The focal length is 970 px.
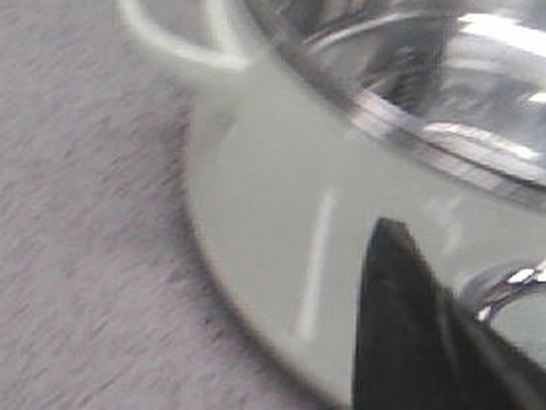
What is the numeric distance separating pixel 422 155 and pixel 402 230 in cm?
14.5

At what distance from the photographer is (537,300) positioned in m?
0.27

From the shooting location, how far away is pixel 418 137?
265mm

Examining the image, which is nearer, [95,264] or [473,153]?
[473,153]

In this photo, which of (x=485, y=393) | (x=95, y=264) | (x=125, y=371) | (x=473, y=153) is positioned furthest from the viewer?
(x=95, y=264)

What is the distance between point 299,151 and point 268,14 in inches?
1.68

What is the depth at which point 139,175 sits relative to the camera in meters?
0.43

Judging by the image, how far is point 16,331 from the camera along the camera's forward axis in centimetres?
36.7

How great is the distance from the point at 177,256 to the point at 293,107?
0.444 ft

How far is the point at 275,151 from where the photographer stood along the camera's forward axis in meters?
0.30

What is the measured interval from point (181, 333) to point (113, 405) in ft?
0.13

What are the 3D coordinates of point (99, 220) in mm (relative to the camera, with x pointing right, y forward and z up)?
(-74, 411, -7)

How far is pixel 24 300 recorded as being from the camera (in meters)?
0.38

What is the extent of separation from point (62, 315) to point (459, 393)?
0.30m

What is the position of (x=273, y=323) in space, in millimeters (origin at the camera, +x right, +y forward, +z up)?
(0, 336, -40)

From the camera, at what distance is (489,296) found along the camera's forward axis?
0.28m

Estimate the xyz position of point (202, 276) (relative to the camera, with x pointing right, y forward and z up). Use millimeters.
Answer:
(-29, 399, -29)

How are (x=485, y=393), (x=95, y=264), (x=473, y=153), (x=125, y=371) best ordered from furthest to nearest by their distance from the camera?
(x=95, y=264) → (x=125, y=371) → (x=473, y=153) → (x=485, y=393)

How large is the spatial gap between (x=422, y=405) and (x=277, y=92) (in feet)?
0.64

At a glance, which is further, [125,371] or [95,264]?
[95,264]

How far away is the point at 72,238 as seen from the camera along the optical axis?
0.40m

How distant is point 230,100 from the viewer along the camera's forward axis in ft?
1.02
